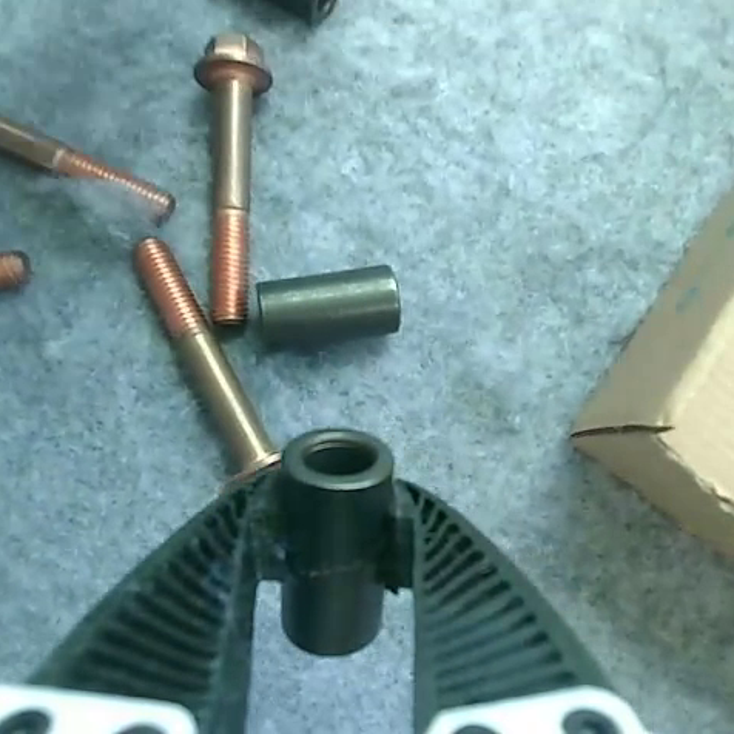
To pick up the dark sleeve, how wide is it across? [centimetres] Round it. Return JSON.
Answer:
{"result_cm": 2}
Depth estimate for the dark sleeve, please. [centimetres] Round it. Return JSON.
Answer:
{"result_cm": 11}
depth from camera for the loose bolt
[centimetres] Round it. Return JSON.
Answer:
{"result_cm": 17}
